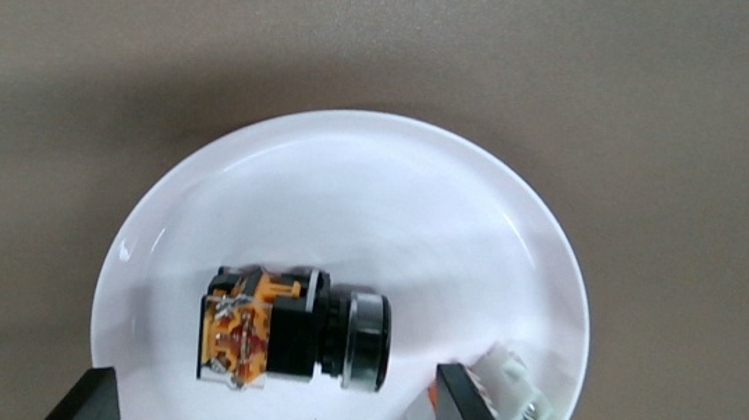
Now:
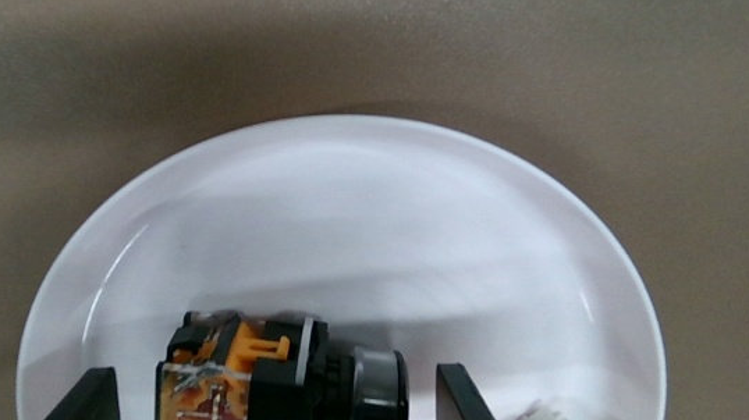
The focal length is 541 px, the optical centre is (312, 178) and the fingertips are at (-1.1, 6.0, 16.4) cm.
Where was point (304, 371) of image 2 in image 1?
[312, 302]
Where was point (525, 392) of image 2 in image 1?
[486, 336]
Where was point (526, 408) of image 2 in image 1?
[487, 348]
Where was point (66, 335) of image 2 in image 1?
[128, 283]
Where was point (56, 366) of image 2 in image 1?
[121, 309]
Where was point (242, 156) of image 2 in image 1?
[263, 144]
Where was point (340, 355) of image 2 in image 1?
[339, 298]
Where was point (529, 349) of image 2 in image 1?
[490, 303]
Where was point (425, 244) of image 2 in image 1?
[407, 214]
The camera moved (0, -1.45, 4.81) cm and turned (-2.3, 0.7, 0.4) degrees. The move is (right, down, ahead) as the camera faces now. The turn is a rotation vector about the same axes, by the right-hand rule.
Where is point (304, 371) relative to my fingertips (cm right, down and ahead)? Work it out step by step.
Match in image 1: (312, 302)
Lens distortion: small
With the camera's turn undone = (312, 302) rotated by (2.3, -0.7, -0.4) degrees = (306, 279)
Parallax in y = 279 − 371 = -92 px
Pixels from centre = 279 − 178 = 101 px
Depth = (focal length × move down − pixels from centre × move ahead) / parallax = (541 × (-1.45) − 101 × 4.81) / (-92) = (-784.45 − 485.81) / (-92) = -1270.26 / (-92) = 13.8 cm
Right of the camera = (x − centre x) × depth / focal length = (304 − 312) × 13.8 / 541 = -0.2 cm
Down from the camera = (y − centre y) × depth / focal length = (371 − 178) × 13.8 / 541 = 4.9 cm
Offset = (right, down, depth) − fingertips = (-0.2, 4.9, 13.8) − (-1.1, 6.0, 16.4) = (0.9, -1.1, -2.6) cm
Is that point where the fingertips would close? maybe
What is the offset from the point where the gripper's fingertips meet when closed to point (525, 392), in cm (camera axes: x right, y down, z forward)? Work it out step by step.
Match in image 1: (486, 336)
Lens distortion: small
With the camera's turn undone = (486, 336) rotated by (2.3, -0.7, -0.4) degrees = (478, 311)
Parallax in y = 311 − 392 = -81 px
Pixels from centre = 311 − 178 = 133 px
Depth = (focal length × move down − pixels from centre × move ahead) / parallax = (541 × (-1.45) − 133 × 4.81) / (-81) = (-784.45 − 639.73) / (-81) = -1424.18 / (-81) = 17.6 cm
Right of the camera = (x − centre x) × depth / focal length = (525 − 312) × 17.6 / 541 = 6.9 cm
Down from the camera = (y − centre y) × depth / focal length = (392 − 178) × 17.6 / 541 = 7.0 cm
Offset = (right, down, depth) − fingertips = (6.9, 7.0, 17.6) − (-1.1, 6.0, 16.4) = (8.0, 1.0, 1.2) cm
Is that point where the fingertips would close? no
